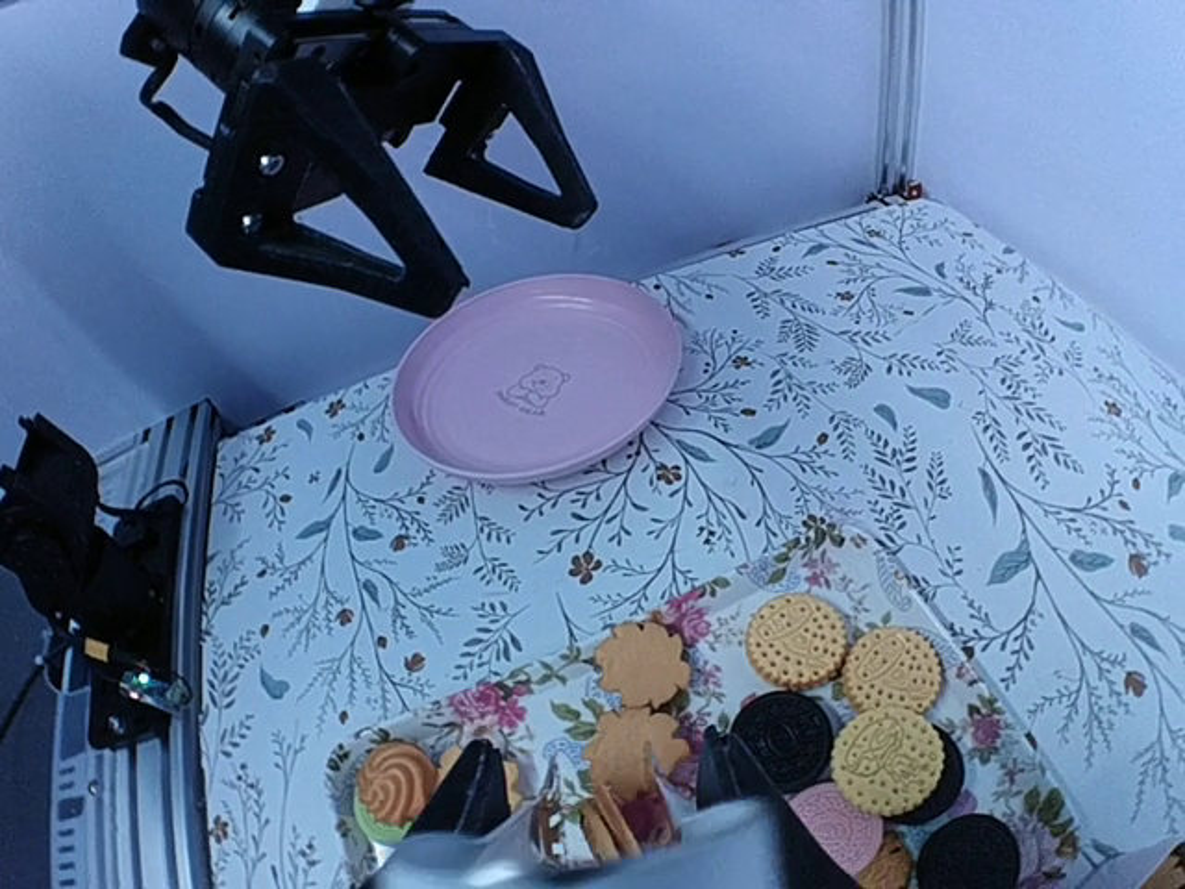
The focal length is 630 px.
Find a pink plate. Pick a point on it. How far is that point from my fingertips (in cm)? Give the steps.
Where the fingertips would meet: at (603, 764), depth ≈ 9.3 cm
Pink plate: at (541, 375), depth ≈ 43.5 cm
Ahead = object depth - fingertip depth = 43.5 - 9.3 = 34.2 cm
Right of the fingertips ≈ -3.8 cm
Down from the fingertips ≈ -9.8 cm
Total distance = √(ahead² + right² + down²) = √(34.2² + (-3.8)² + (-9.8)²) = 35.8 cm
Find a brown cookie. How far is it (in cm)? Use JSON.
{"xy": [639, 658], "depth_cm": 27.5}
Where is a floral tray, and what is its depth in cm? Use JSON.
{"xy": [541, 713], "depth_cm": 27.8}
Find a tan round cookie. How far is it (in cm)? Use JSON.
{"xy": [797, 639], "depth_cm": 27.0}
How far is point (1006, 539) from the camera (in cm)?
29.4
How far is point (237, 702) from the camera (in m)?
0.30
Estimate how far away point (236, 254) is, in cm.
15.8
